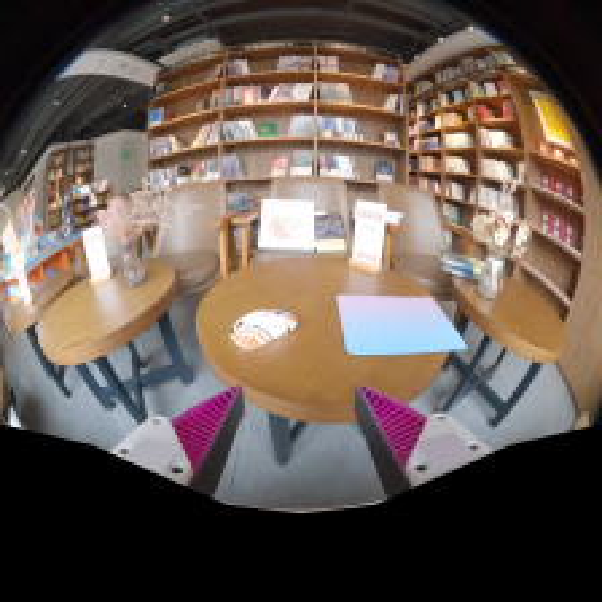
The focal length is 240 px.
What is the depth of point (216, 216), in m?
1.214
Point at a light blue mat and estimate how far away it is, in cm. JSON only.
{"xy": [396, 326], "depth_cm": 45.2}
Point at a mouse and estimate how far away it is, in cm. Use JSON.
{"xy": [262, 329], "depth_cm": 40.5}
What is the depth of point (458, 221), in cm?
252.5
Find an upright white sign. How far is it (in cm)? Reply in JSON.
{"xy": [286, 227], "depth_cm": 118.2}
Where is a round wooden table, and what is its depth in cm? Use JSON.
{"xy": [318, 377], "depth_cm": 34.2}
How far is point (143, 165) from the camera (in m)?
4.261
